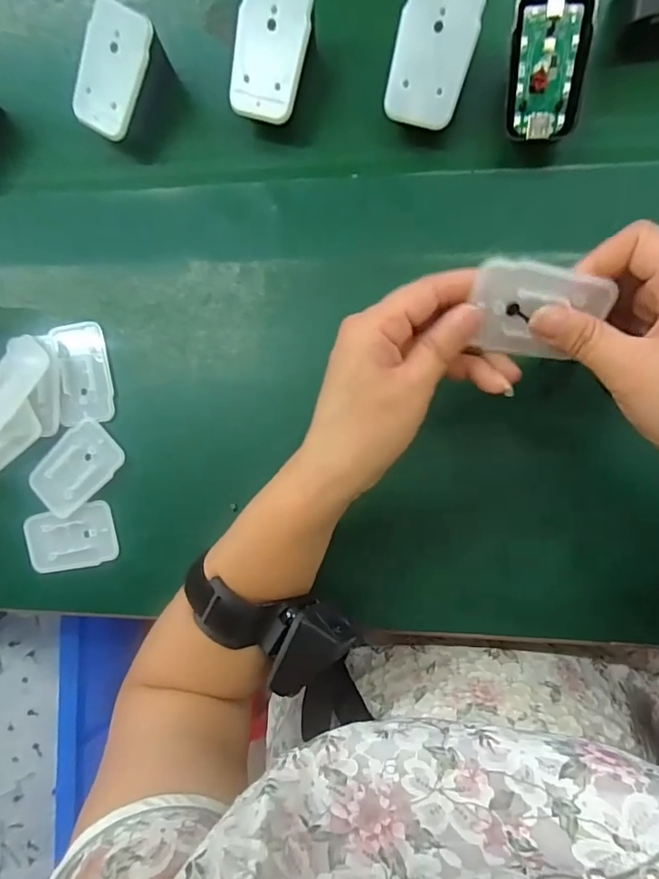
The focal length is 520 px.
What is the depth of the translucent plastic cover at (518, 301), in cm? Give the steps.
Endpoints: (469, 296), (608, 315)
Real size ≈ 6.8 cm
Size in the image = √((608 − 469)² + (315 − 296)²) = 140 px
Distance from the camera = focal length × real size / size in the image = 520 × 6.8 / 140 = 25.3 cm
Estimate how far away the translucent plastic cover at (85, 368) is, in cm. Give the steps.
Endpoints: (82, 321), (99, 423)
Real size ≈ 7.3 cm
Size in the image = √((99 − 82)² + (423 − 321)²) = 103 px
Distance from the camera = focal length × real size / size in the image = 520 × 7.3 / 103 = 36.9 cm
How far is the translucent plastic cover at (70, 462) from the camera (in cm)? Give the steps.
Endpoints: (41, 501), (108, 433)
Real size ≈ 6.9 cm
Size in the image = √((108 − 41)² + (501 − 433)²) = 95 px
Distance from the camera = focal length × real size / size in the image = 520 × 6.9 / 95 = 37.8 cm
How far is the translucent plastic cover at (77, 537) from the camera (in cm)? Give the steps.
Endpoints: (27, 549), (115, 529)
Real size ≈ 6.6 cm
Size in the image = √((115 − 27)² + (549 − 529)²) = 90 px
Distance from the camera = focal length × real size / size in the image = 520 × 6.6 / 90 = 38.1 cm
